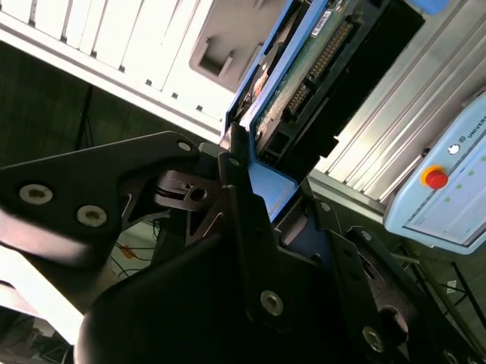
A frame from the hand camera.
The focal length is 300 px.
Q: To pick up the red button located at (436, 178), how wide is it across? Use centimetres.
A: 3.1 cm
